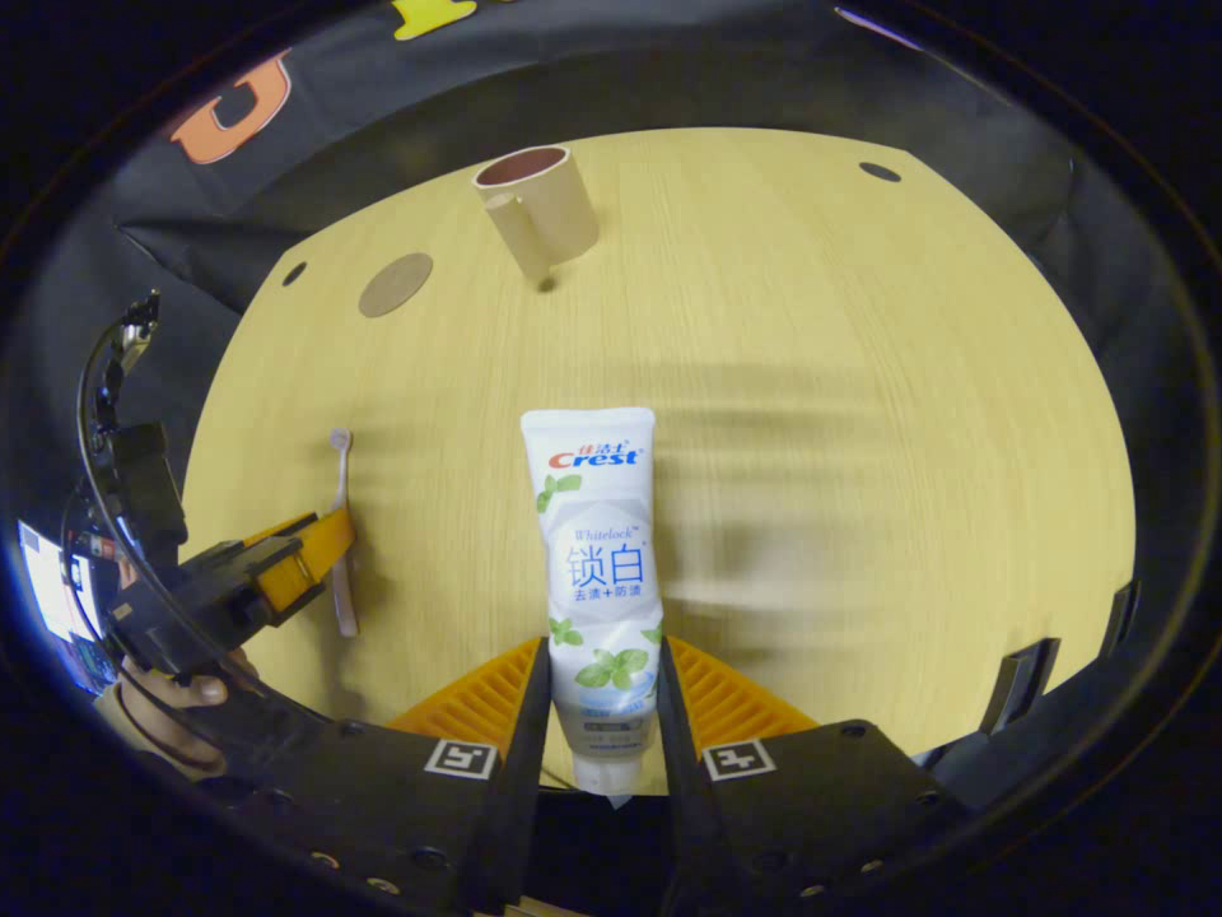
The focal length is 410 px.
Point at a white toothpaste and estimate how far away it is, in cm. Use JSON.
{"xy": [584, 443], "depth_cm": 12.9}
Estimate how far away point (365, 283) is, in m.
0.39
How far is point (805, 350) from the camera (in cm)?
24.7
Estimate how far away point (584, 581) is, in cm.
11.8
